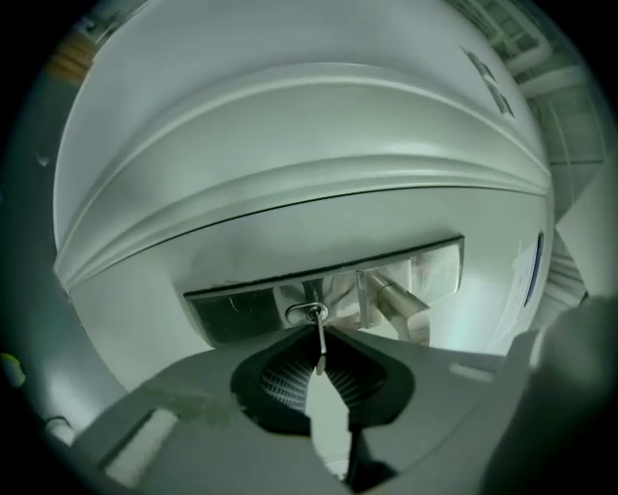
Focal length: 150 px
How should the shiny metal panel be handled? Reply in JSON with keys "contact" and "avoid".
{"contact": "light", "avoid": "scratching the shiny surface"}
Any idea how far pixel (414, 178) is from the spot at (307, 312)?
0.162 m
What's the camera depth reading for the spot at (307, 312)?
0.127 m
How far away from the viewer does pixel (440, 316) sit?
0.161 m
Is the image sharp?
No, it looks rather soft and smeared, with dark corners.
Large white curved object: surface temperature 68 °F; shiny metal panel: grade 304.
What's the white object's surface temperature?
The large white curved object's surface temperature is 68 °F.
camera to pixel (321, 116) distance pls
0.084 m
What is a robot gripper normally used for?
It is normally used for grasping and holding objects.
